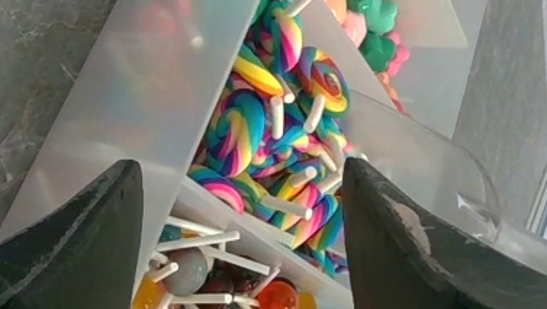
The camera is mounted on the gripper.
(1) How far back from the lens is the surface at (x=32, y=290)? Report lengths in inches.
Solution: 3.0
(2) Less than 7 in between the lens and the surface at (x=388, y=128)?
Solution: No
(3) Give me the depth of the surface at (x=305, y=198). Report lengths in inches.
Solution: 8.6
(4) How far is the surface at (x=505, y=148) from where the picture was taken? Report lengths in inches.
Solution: 24.6
